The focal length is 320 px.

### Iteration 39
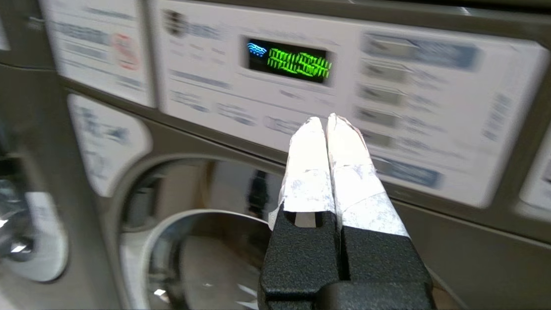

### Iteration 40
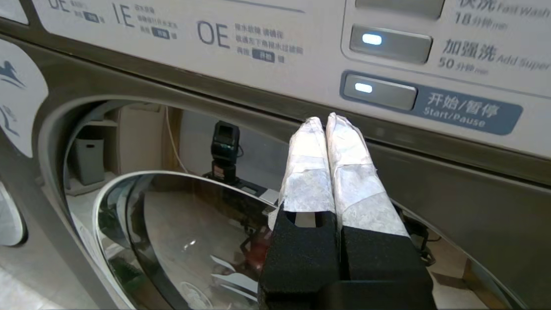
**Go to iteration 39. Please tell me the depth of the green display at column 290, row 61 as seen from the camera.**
0.245 metres.

